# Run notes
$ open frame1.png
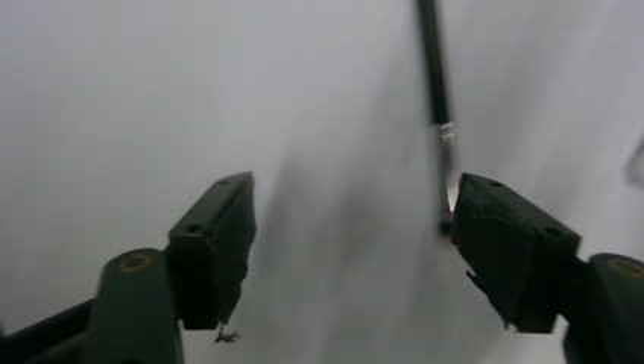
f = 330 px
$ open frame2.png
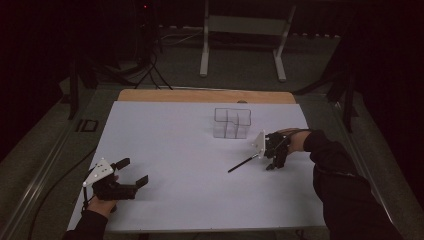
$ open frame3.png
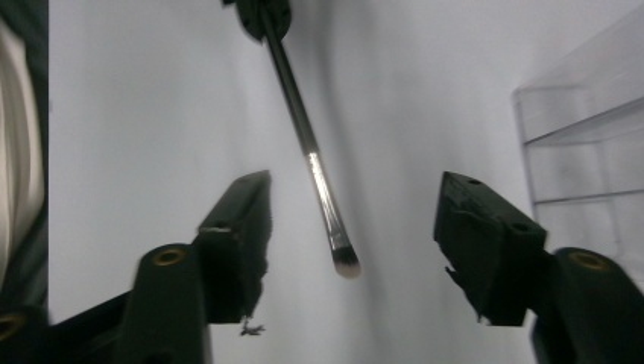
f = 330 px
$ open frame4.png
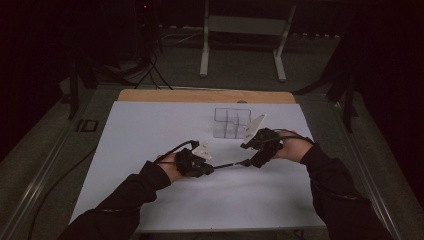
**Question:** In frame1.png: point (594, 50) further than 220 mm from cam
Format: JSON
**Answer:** {"answer": false}

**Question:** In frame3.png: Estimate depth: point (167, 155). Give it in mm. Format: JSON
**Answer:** {"answer_mm": 214}

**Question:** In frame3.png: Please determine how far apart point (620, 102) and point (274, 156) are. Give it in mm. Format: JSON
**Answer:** {"answer_mm": 189}

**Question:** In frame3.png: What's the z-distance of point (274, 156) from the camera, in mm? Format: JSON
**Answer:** {"answer_mm": 218}

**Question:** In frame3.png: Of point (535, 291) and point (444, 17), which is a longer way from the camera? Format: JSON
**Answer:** {"answer": "point (444, 17)"}

